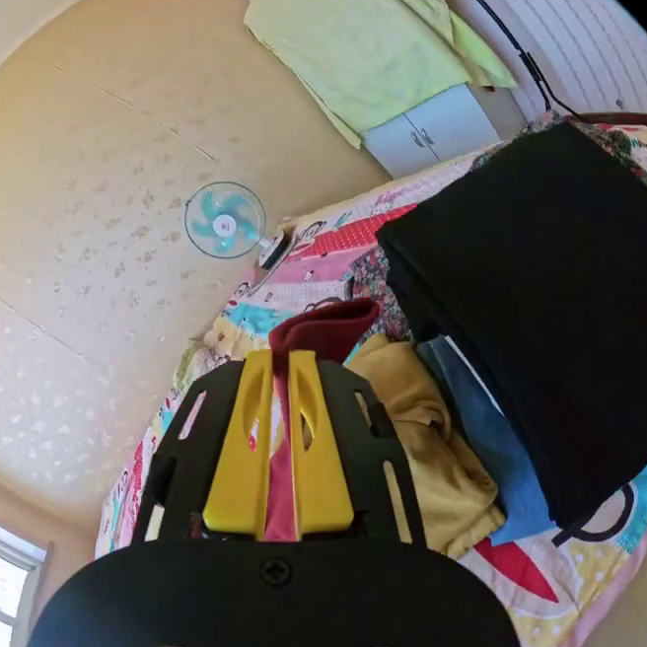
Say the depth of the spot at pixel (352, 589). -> The camera is 3.7 cm from the spot at pixel (352, 589).
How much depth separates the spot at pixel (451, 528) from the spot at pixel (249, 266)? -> By about 138.6 cm.
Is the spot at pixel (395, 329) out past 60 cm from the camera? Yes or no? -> no
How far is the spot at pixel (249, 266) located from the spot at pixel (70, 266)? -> It comes to 104.2 cm.
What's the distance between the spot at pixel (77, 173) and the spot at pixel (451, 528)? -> Roughly 192.6 cm in a straight line.
